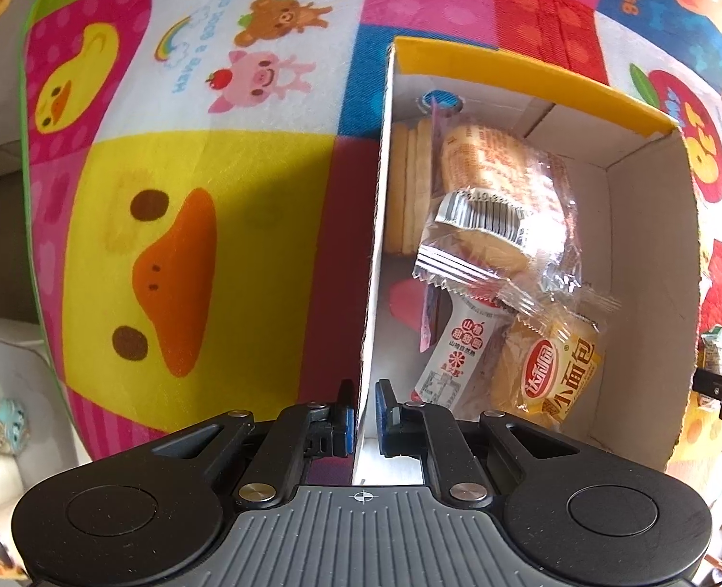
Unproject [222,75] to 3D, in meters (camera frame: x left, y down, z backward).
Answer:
(0.094, -0.150, -0.200)

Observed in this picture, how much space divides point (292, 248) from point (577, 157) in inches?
7.22

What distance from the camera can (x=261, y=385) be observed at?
0.191m

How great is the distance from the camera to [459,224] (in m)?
0.124

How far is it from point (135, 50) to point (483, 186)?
0.308 m

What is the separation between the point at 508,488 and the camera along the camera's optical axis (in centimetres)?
6.6

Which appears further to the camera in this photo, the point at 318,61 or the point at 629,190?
the point at 318,61

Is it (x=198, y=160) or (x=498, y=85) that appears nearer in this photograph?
(x=498, y=85)

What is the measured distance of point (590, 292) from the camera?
18.5 cm

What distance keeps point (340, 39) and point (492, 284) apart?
0.632ft

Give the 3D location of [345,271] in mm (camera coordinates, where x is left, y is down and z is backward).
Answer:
(8, -12, -193)

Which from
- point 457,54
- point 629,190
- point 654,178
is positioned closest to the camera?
point 457,54

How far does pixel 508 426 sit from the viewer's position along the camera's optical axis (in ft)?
0.288

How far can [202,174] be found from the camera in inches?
7.72

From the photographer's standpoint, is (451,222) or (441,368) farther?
(441,368)

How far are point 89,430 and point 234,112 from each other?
10.01 inches

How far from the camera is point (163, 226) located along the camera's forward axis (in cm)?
19.5

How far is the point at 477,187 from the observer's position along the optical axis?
0.410 ft

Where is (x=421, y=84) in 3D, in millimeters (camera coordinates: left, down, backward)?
(-28, -98, -147)

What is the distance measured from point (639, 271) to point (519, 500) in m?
0.179

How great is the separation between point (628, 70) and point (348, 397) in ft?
1.088

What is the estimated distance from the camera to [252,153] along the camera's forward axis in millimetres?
196

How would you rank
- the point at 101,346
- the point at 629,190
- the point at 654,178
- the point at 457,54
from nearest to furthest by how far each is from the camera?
1. the point at 457,54
2. the point at 654,178
3. the point at 629,190
4. the point at 101,346
